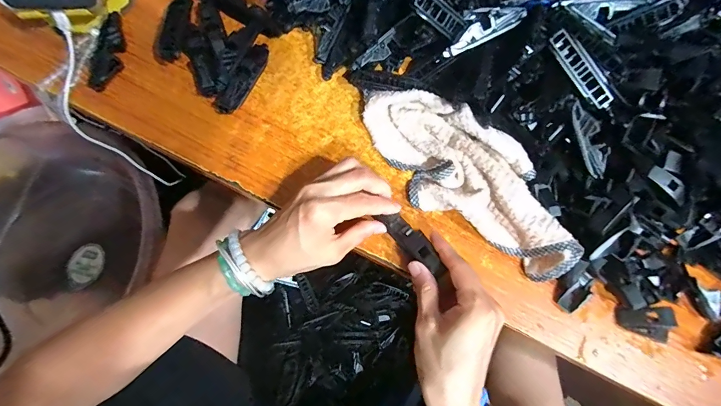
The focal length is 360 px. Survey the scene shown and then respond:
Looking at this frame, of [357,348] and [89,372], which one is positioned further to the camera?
[357,348]

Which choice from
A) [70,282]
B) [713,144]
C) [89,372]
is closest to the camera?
[89,372]

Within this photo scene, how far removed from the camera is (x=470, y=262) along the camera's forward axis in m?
0.33

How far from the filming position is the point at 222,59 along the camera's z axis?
0.34 m

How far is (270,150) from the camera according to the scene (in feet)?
1.15

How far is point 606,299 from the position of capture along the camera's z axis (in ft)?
1.08

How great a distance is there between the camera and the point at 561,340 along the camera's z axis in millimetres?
318

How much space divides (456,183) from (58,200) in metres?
0.66

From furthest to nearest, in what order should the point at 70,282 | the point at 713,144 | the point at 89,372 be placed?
the point at 70,282 > the point at 713,144 > the point at 89,372

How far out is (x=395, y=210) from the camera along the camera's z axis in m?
0.31

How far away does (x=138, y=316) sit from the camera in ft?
0.95

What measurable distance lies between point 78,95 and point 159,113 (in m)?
0.08

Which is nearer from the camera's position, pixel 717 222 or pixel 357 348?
pixel 717 222

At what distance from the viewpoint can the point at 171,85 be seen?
0.36 m

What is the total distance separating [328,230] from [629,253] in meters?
0.26

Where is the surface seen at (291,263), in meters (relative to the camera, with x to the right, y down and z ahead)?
(-0.055, 0.048, 0.291)

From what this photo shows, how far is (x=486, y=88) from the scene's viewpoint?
306mm

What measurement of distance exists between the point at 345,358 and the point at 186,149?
441mm

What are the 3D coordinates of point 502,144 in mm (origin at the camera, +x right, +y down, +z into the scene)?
(127, -53, 321)

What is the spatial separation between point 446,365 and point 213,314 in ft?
1.11

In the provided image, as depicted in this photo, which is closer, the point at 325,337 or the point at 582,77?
the point at 582,77

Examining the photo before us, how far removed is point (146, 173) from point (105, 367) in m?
0.27

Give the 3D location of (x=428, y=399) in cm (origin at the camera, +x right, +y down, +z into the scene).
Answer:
(4.8, 13.9, 25.6)
